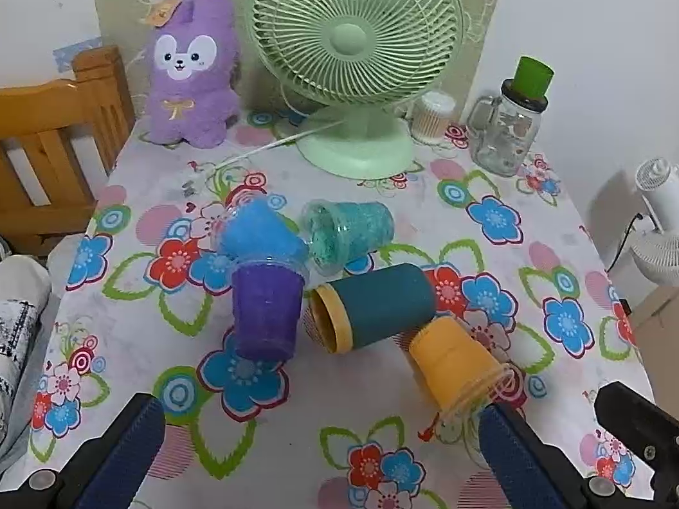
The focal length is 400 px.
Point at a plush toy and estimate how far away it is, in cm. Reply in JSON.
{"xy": [192, 99], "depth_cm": 47.2}
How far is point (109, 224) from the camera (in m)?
0.441
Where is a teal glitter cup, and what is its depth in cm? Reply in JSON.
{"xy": [339, 233], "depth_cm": 37.2}
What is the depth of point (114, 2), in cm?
40.7
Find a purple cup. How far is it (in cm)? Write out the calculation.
Position in the image: (267, 288)
Endpoints: (256, 360), (271, 261)
Size in the image = √((271 − 256)² + (360 − 261)²) = 100 px
Physical size ≈ 8.6 cm
Depth = focal length × physical size / size in the image = 400 × 8.6 / 100 = 34.4 cm
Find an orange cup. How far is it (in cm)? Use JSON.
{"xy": [452, 366], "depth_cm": 31.3}
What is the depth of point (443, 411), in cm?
31.4
